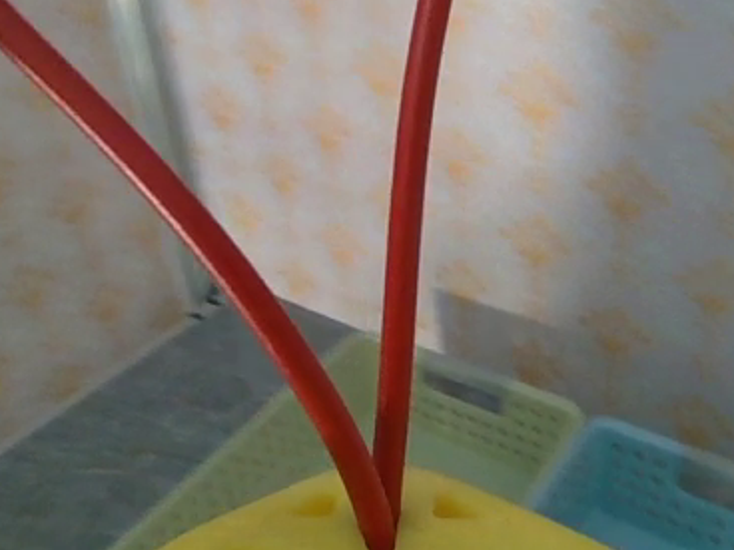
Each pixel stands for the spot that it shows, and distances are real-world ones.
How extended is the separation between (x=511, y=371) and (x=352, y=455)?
25.72 inches

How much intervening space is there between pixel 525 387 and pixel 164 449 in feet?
1.063

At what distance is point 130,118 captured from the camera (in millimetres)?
818

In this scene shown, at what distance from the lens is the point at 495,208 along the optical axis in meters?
0.636

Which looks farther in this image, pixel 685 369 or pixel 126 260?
pixel 126 260

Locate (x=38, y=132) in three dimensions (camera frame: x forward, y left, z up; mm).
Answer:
(746, 314, 137)

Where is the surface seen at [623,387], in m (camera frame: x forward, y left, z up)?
(0.640, -0.211, -0.092)

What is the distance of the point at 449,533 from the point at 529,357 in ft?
2.074

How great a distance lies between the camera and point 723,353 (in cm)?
56.7

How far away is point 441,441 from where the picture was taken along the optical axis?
0.667 metres

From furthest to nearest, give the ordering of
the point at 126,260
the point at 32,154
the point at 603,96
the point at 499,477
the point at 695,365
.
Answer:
1. the point at 126,260
2. the point at 32,154
3. the point at 499,477
4. the point at 695,365
5. the point at 603,96

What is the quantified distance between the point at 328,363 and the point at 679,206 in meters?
0.302

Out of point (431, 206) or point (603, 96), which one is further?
point (431, 206)

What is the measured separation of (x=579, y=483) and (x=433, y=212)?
0.254 meters

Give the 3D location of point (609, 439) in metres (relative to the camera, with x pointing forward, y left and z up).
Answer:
(0.550, -0.170, -0.115)

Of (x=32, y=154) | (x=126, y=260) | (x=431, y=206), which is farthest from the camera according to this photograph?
(x=126, y=260)

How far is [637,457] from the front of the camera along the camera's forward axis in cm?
54.3

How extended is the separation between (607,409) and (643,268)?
14.8cm

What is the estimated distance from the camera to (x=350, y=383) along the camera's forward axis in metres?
0.672

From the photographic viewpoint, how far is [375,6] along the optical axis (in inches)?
24.02

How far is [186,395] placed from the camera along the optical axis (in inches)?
30.03

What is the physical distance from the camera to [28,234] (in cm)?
76.8

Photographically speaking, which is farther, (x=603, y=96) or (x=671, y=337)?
(x=671, y=337)
